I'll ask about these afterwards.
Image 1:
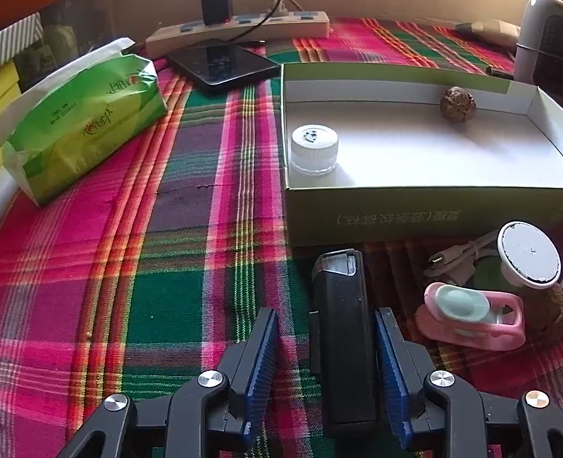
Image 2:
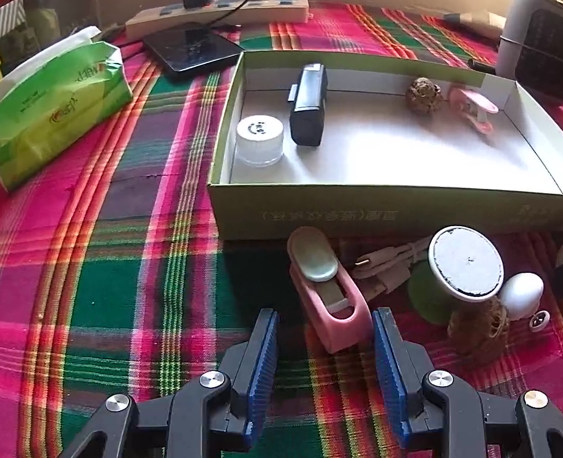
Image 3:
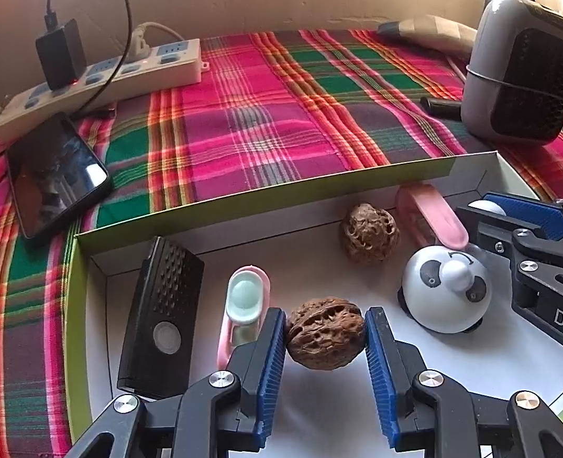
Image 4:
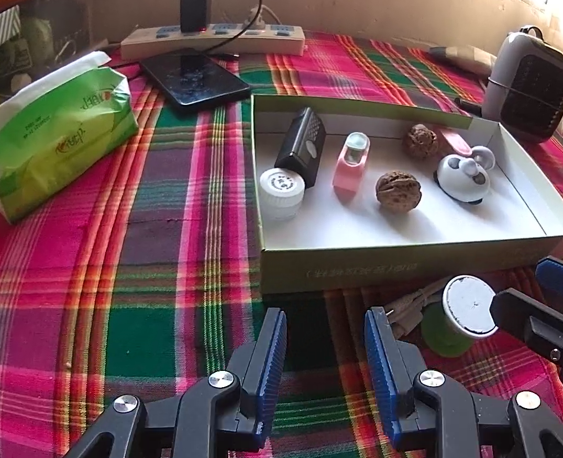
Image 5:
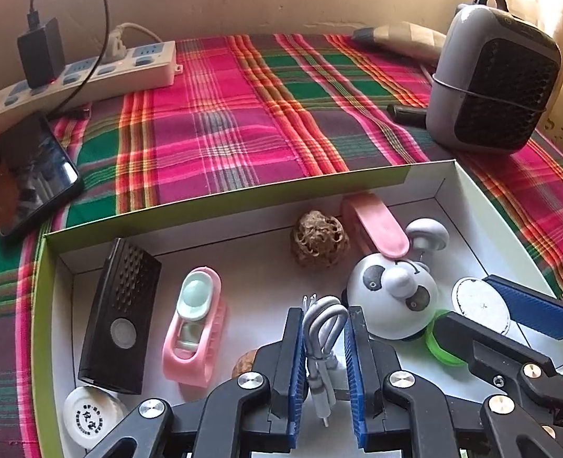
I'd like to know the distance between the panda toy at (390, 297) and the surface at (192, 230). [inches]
Roughly 4.0 in.
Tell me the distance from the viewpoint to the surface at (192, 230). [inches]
Roughly 6.3 in.
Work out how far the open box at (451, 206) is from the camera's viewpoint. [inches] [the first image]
Roughly 5.1 in.
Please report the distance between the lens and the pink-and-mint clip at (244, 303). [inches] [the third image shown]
Roughly 4.8 in.
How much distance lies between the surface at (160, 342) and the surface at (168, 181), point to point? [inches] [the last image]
Roughly 4.1 in.
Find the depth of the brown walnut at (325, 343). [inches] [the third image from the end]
Roughly 4.1 in.
